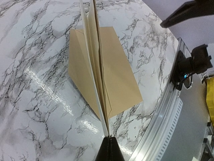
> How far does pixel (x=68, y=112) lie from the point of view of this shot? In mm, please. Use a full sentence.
The depth of pixel (x=68, y=112) is 203 mm.
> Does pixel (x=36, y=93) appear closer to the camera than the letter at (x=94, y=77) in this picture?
No.
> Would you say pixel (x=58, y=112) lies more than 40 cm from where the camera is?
No.
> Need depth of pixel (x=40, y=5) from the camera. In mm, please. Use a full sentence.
The camera is separated from pixel (x=40, y=5) by 213 mm.
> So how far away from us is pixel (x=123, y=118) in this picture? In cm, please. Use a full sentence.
The z-distance from the camera to pixel (x=123, y=118) is 25.0 cm.
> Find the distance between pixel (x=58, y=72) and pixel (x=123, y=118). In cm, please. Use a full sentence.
A string stretched from pixel (x=58, y=72) to pixel (x=123, y=118) would measure 17.5 cm.
